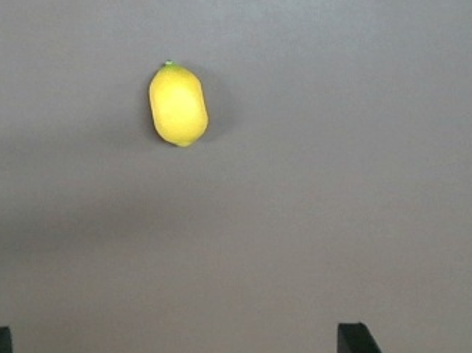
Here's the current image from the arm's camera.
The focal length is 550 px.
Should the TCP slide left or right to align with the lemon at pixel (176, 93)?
Left.
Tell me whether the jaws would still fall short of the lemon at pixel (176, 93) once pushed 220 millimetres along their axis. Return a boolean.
True
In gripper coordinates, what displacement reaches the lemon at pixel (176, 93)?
23 millimetres left, 52 millimetres up, 415 millimetres forward.
